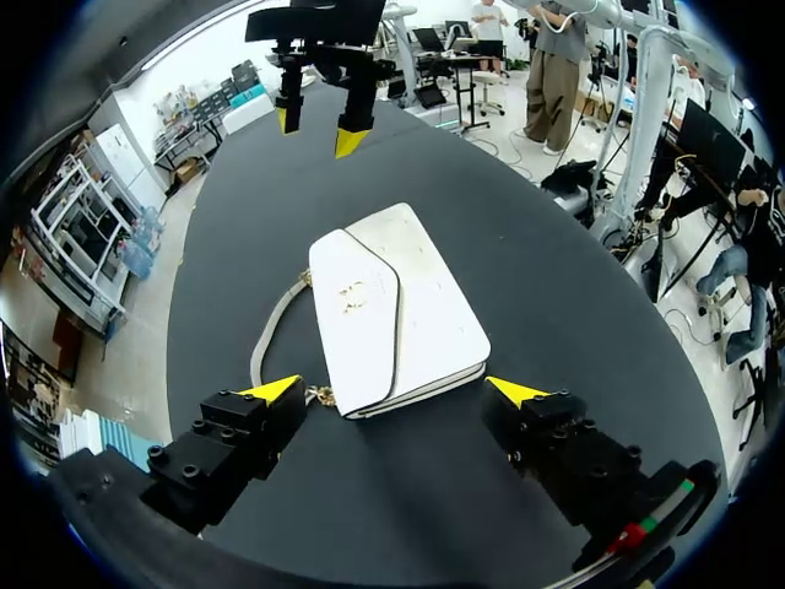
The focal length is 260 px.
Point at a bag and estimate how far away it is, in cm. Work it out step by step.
Pixel: (394, 308)
Endpoints: (320, 338), (456, 284)
Apparent span = sqrt((456 - 320)^2 + (338 - 284)^2) = 146 px
Physical span ≈ 13.4 cm
Distance from the camera = focal length * physical span / apparent span = 260 * 13.4 / 146 = 23.9 cm
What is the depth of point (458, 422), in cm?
21.4
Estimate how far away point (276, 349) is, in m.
0.293
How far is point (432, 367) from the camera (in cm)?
19.4
